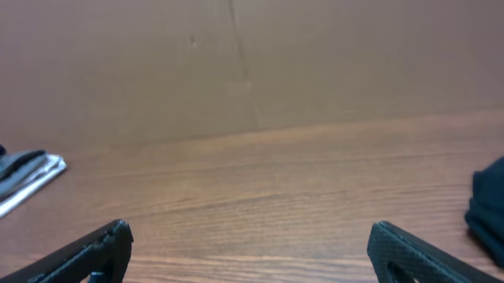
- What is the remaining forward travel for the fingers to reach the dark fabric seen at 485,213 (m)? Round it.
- roughly 0.15 meters
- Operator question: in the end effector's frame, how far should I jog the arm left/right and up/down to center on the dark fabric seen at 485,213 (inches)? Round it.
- 10 inches to the right, 5 inches down
